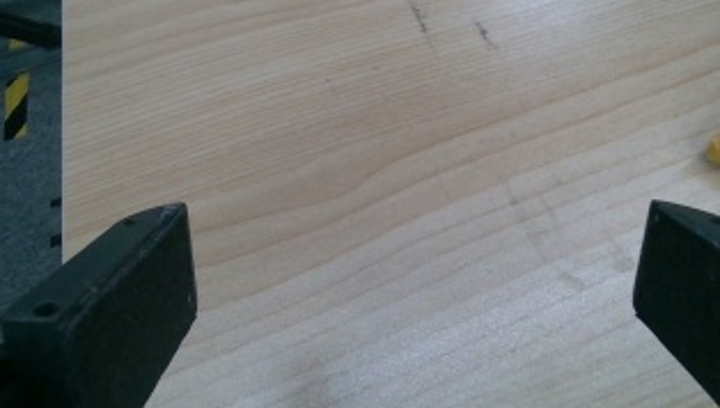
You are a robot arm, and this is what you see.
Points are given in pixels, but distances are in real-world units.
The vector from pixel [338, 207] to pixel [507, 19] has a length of 4.1 inches.
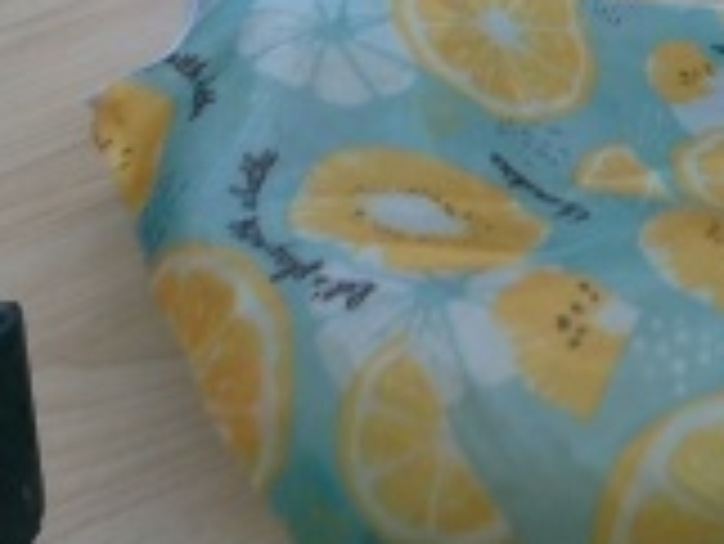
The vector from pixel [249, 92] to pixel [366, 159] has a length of 1.0 inches.
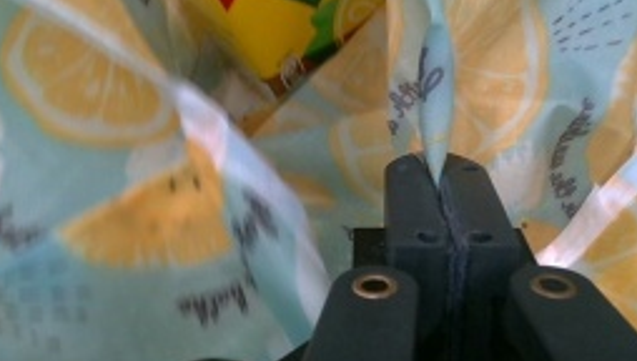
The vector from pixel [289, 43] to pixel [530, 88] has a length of 2.7 inches.
